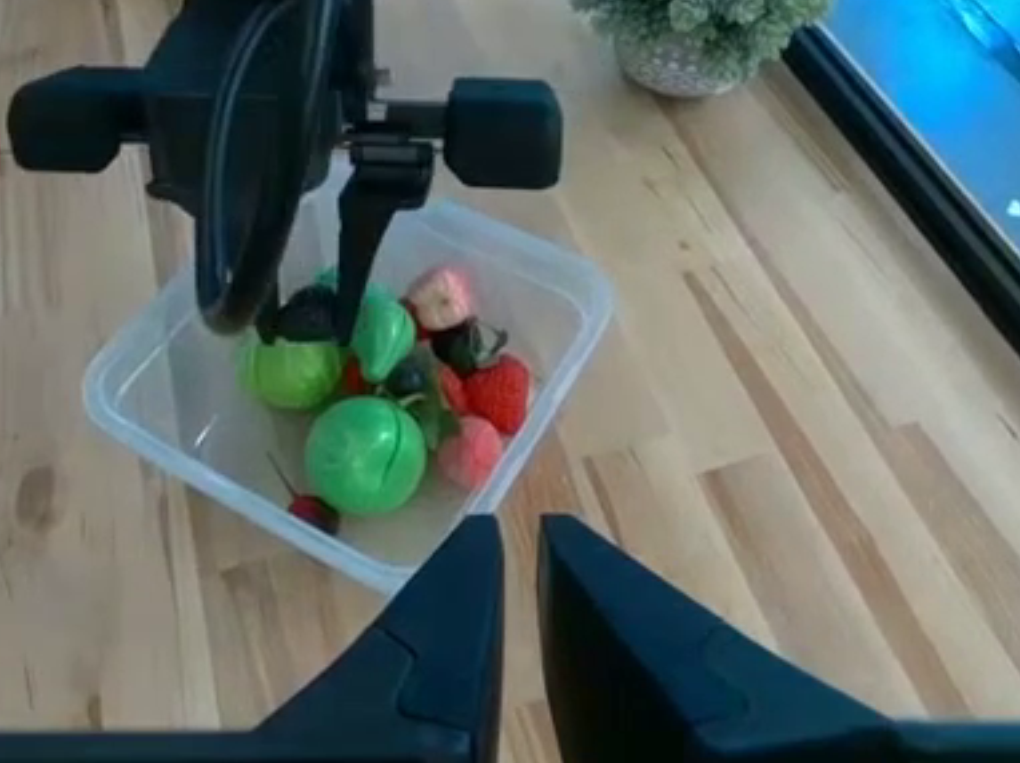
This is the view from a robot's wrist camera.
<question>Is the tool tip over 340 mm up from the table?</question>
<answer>no</answer>
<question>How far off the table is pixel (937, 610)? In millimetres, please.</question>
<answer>0 mm</answer>
